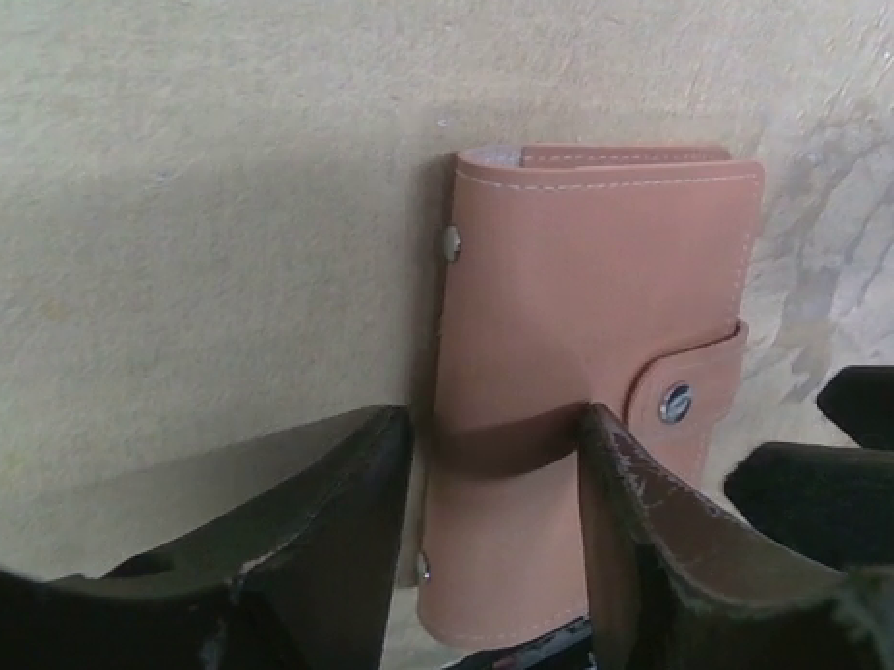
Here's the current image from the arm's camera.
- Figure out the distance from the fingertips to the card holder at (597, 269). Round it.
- The card holder is 0.04 m away.
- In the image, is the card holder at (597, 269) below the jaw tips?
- No.
